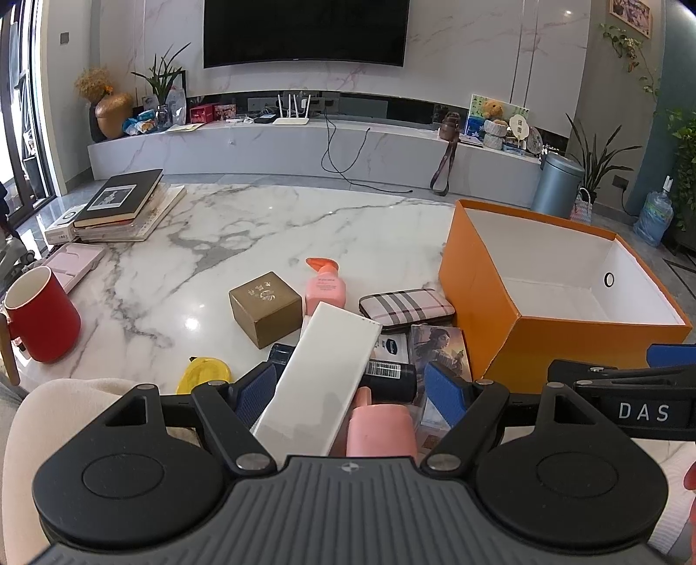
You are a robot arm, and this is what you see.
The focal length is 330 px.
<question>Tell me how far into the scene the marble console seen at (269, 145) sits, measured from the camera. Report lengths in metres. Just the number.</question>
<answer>1.65</answer>
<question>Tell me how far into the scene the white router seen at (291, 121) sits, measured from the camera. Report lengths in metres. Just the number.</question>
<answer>1.62</answer>
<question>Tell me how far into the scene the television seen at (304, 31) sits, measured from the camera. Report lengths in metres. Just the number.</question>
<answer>1.34</answer>
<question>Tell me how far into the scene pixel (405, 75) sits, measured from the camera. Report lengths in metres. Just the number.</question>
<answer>1.54</answer>
